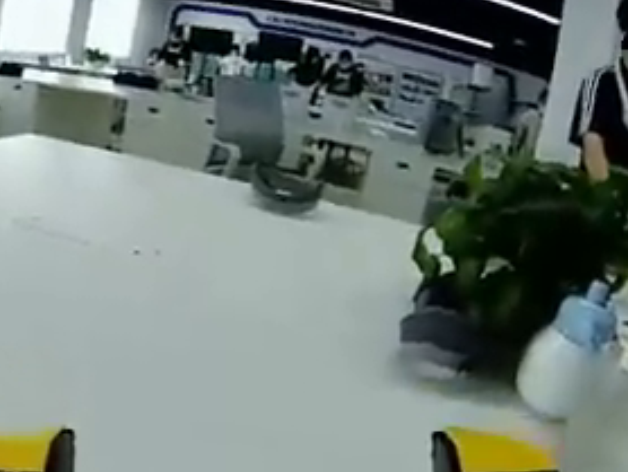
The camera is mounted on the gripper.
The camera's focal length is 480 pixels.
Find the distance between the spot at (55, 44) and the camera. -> 4.916 meters or so.
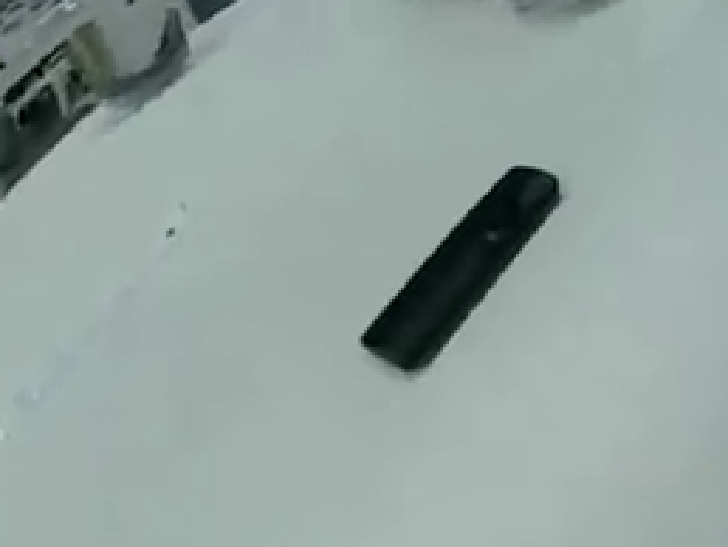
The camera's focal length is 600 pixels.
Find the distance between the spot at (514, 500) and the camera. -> 0.239 meters or so.
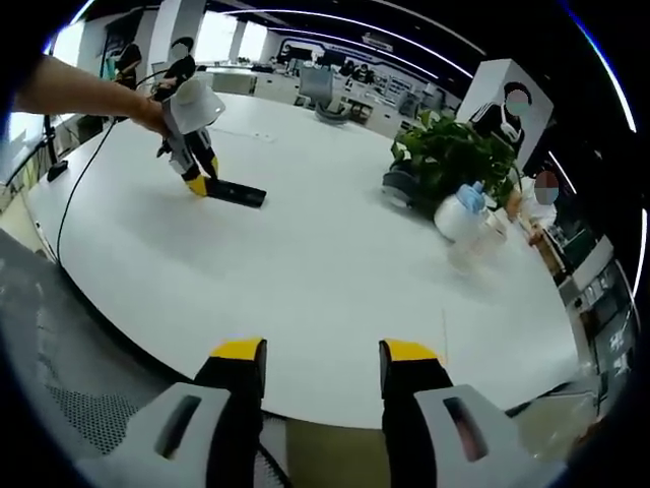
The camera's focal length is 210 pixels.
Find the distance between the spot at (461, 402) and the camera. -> 0.047 meters or so.
